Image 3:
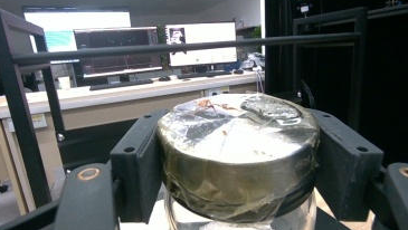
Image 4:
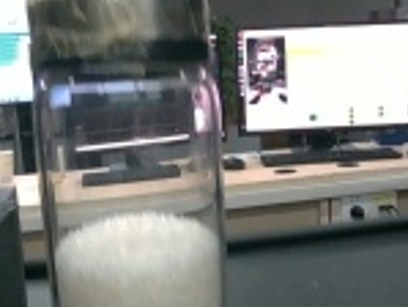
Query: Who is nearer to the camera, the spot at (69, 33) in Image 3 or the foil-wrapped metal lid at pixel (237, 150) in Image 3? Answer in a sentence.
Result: The foil-wrapped metal lid at pixel (237, 150) in Image 3 is nearer the lens.
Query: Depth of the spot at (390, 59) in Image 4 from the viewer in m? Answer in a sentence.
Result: The spot at (390, 59) in Image 4 sits about 1.79 m away.
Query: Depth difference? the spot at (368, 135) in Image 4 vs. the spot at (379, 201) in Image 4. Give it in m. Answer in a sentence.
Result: That's about 0.40 m.
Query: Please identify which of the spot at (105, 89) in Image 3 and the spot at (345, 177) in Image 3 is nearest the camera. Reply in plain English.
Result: The spot at (345, 177) in Image 3, by the look of it.
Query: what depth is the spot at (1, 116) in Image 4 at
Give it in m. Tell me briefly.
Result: About 4.56 m from the camera.
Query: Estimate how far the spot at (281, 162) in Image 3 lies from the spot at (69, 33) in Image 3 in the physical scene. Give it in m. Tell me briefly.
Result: 4.78 m or so.
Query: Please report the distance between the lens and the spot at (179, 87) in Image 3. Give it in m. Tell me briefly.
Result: 1.54 m or so.
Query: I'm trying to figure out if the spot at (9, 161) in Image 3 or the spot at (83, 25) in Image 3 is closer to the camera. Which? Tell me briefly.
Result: The spot at (9, 161) in Image 3, it seems.
